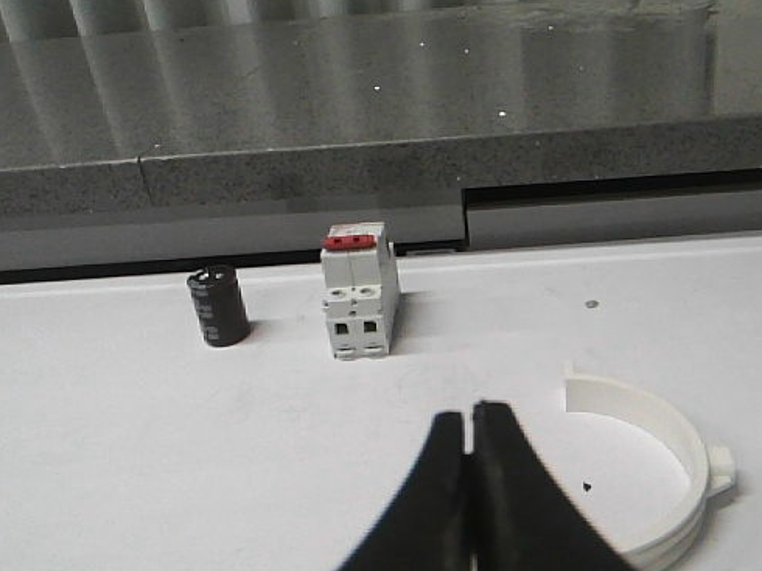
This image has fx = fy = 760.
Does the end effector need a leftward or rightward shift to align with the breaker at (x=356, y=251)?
Left

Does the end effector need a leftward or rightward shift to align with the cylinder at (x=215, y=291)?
Left

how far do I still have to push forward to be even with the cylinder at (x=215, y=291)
13.8 inches

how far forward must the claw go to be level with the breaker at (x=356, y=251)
13.2 inches

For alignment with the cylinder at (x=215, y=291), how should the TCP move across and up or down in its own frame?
Left 6.4 inches, down 4.7 inches

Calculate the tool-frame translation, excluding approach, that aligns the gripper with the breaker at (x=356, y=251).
Left 2.8 inches, down 3.4 inches

